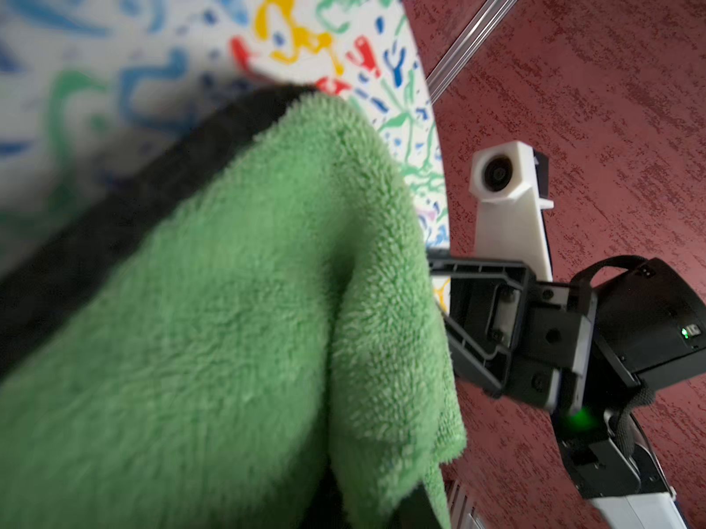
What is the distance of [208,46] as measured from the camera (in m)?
0.065

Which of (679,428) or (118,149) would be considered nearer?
(118,149)

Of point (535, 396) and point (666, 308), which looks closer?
point (535, 396)

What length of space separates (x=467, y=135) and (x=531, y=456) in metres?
0.701

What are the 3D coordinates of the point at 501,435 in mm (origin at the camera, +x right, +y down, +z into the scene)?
(359, 384, 694)

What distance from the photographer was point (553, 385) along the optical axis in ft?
0.441

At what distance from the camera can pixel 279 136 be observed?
0.062m

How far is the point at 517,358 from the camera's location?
0.484 feet

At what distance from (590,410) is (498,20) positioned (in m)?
0.670

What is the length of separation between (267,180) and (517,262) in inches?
5.49

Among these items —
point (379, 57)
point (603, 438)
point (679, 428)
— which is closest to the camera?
point (379, 57)

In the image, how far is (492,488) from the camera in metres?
0.727

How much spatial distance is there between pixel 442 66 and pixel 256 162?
0.696 metres

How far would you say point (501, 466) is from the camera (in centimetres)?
70.6

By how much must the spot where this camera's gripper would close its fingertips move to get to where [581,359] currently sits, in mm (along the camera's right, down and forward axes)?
(107, -6, 44)

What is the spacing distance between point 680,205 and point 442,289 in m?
0.616

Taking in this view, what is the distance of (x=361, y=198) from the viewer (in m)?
0.070

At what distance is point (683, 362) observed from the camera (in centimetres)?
17.7

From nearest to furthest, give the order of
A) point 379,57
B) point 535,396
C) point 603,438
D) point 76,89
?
point 76,89, point 379,57, point 535,396, point 603,438

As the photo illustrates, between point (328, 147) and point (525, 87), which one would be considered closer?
point (328, 147)

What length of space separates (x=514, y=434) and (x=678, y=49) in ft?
2.466

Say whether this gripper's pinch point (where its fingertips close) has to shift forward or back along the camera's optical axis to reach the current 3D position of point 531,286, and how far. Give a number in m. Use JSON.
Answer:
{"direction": "forward", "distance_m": 0.062}

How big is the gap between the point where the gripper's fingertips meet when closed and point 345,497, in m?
0.037

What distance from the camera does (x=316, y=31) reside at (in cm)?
8.3

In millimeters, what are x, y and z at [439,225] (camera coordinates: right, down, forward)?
(42, -18, 142)

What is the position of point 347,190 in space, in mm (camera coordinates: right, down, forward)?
(-1, -16, 70)

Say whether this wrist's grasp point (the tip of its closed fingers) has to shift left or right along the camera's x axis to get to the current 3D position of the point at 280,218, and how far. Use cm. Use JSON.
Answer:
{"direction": "left", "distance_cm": 2.1}
